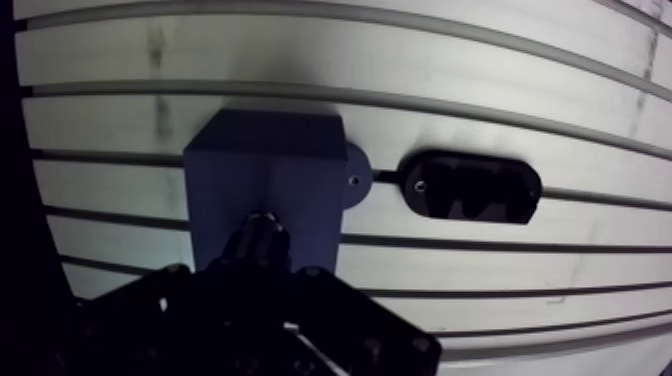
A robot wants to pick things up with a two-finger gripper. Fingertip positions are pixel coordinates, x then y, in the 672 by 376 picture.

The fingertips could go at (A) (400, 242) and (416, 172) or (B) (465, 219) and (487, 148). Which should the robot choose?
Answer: B

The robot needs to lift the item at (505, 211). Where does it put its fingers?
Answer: [[480, 225], [499, 144]]

